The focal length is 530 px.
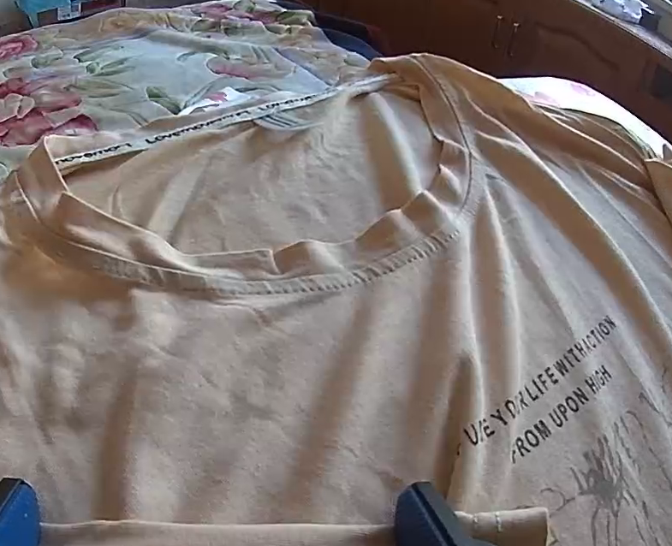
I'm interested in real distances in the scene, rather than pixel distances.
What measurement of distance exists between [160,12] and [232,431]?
1.213 m

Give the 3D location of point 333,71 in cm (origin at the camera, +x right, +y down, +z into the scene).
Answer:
(1.0, -38.5, 96.2)

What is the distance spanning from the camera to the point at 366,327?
14.9 cm

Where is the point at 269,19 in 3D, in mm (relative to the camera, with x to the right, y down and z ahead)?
(-125, -598, 1134)

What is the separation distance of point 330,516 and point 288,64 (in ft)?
3.141

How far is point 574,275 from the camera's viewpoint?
0.631 ft

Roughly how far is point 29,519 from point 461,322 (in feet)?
0.418

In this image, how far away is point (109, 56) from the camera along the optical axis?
88.7cm

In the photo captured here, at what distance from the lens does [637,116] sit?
1072 millimetres

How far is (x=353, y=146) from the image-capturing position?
22.1cm

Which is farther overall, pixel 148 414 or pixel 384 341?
pixel 384 341

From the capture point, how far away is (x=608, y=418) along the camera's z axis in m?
0.146

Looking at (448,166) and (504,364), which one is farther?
(448,166)

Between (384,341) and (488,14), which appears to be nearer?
(384,341)

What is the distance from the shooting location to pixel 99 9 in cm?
137.9

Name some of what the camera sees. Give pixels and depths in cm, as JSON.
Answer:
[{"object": "wooden cabinet", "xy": [530, 11], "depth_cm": 118.9}, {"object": "beige T-shirt", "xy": [230, 336], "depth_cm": 13.8}]

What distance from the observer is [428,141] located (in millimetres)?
239

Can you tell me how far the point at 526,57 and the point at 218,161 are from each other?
4.295 feet
